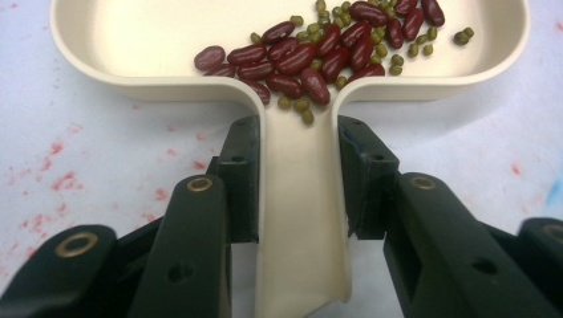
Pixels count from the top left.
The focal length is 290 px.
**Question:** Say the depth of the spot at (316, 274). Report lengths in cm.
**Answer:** about 9.2 cm

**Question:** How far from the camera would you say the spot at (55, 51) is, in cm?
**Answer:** about 12.4 cm

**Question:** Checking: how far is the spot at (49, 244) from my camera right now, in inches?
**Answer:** about 1.9 in

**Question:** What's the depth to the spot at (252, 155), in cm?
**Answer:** about 7.2 cm

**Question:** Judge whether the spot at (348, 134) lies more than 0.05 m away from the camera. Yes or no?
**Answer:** yes

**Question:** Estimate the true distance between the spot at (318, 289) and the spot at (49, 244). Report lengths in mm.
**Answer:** about 71 mm

